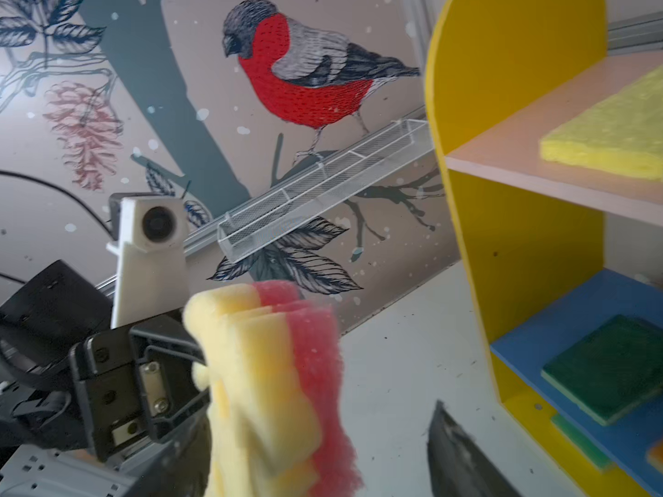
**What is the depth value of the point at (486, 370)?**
It's 0.560 m away.

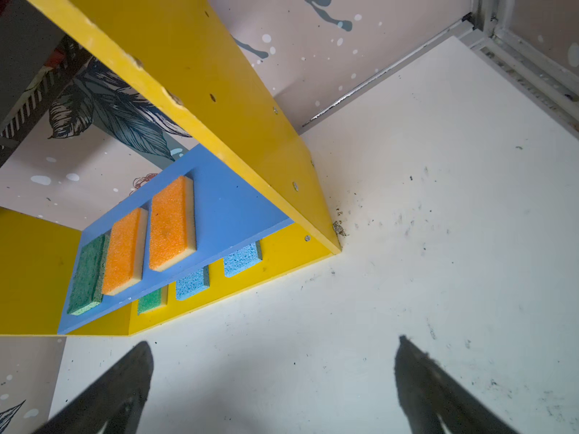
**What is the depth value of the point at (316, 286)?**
It's 0.371 m away.

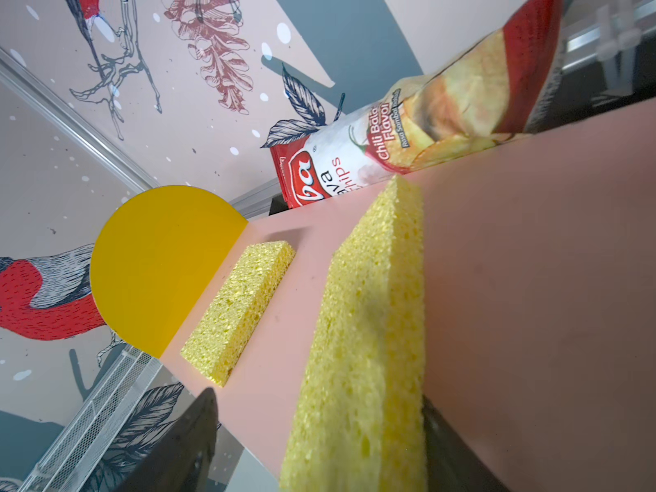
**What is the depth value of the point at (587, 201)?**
It's 0.124 m away.

